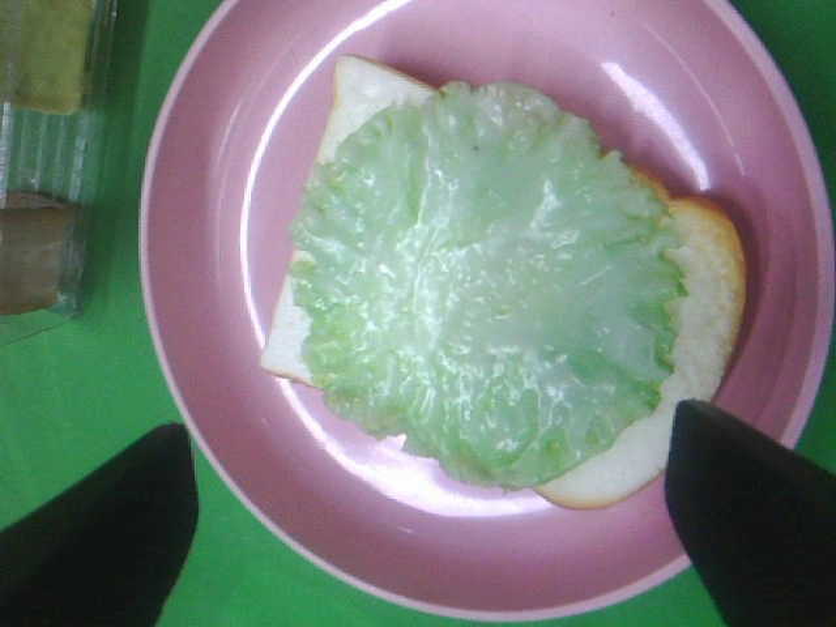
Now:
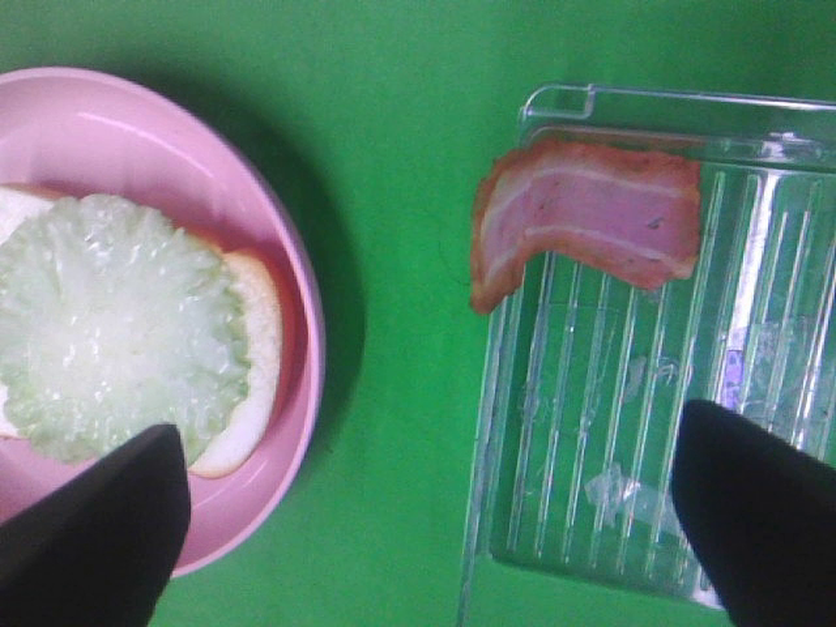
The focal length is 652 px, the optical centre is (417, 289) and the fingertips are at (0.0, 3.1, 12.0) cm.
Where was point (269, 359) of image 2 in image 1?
[706, 369]
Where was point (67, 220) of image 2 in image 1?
[451, 114]
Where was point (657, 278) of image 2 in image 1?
out of view
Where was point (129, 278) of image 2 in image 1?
[523, 211]
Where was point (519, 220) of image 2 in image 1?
out of view
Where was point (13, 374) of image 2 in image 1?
[324, 305]
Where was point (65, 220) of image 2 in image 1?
[449, 113]
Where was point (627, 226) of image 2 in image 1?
out of view
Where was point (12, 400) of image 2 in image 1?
[314, 337]
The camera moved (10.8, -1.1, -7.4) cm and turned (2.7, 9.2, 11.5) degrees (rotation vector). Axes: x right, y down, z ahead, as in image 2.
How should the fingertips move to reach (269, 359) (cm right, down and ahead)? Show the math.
Match in image 1: (706, 369)
Lens distortion: small
Corrected for the turn = (706, 369) rotated by (-2.7, -9.2, -11.5) degrees = (602, 349)
Parallax in x = 602 - 269 = 333 px
Pixels from centre = 602 - 417 = 185 px
Depth = (focal length × move right - pixels from centre × move ahead) / parallax = (652 × 10.8 - 185 × (-7.4)) / 333 = (7041.6 - (-1369)) / 333 = 8410.6 / 333 = 25.3 cm
Right of the camera = (x - centre x) × depth / focal length = (269 - 417) × 25.3 / 652 = -5.7 cm
Down from the camera = (y - centre y) × depth / focal length = (359 - 289) × 25.3 / 652 = 2.7 cm
From the fingertips = (right, down, depth) - fingertips = (-5.7, 2.7, 25.3) - (0.0, 3.1, 12.0) = (-5.7, -0.4, 13.3) cm
Between the fingers? no
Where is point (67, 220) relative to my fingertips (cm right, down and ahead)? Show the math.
Match in image 1: (451, 114)
Lens distortion: small
Corrected for the turn = (451, 114) rotated by (-2.7, -9.2, -11.5) degrees = (314, 152)
Parallax in x = 314 - 67 = 247 px
Pixels from centre = 314 - 417 = -103 px
Depth = (focal length × move right - pixels from centre × move ahead) / parallax = (652 × 10.8 - (-103) × (-7.4)) / 247 = (7041.6 - 762.2) / 247 = 6279.4 / 247 = 25.4 cm
Right of the camera = (x - centre x) × depth / focal length = (67 - 417) × 25.4 / 652 = -13.6 cm
Down from the camera = (y - centre y) × depth / focal length = (220 - 289) × 25.4 / 652 = -2.7 cm
From the fingertips = (right, down, depth) - fingertips = (-13.6, -2.7, 25.4) - (0.0, 3.1, 12.0) = (-13.6, -5.8, 13.4) cm
Between the fingers? no
